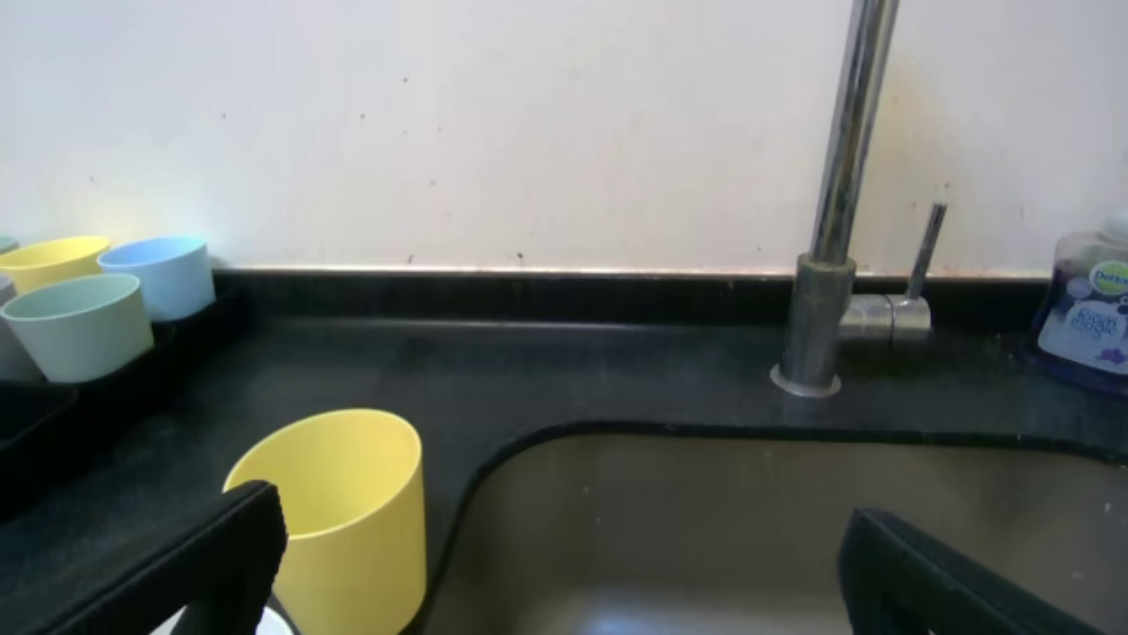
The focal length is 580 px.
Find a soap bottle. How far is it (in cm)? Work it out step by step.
Location: (1079, 343)
Endpoints: (1076, 233), (1076, 381)
Apparent size = 381 - 233 = 148 px
Physical size ≈ 11.0 cm
Distance from the camera = focal length × physical size / apparent size = 580 × 11.0 / 148 = 43.1 cm
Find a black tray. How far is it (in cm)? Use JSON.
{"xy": [64, 420], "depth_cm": 34.6}
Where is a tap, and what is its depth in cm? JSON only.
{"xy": [832, 314], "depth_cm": 37.8}
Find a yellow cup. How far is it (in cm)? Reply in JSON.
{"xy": [339, 459], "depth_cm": 26.8}
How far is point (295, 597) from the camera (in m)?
0.222
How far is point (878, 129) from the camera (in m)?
0.436
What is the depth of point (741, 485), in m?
0.340
